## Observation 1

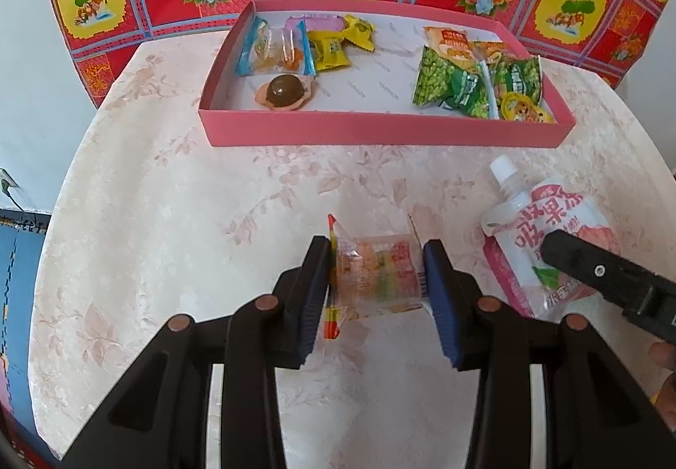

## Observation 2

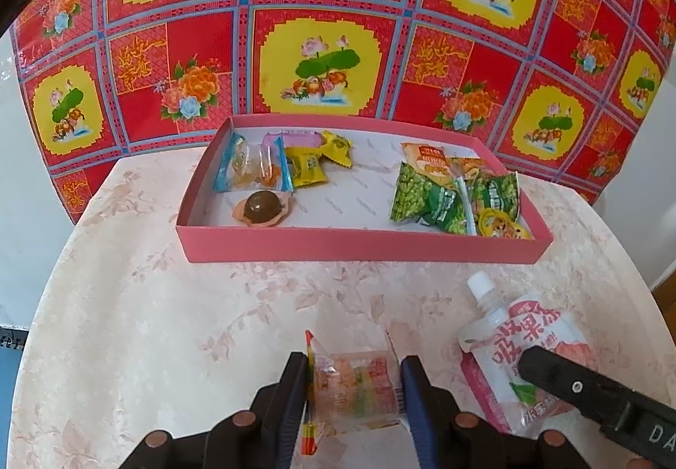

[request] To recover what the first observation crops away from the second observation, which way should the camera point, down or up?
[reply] up
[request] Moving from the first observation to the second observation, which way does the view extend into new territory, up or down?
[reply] up
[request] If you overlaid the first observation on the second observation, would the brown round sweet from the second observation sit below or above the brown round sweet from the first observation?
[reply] below
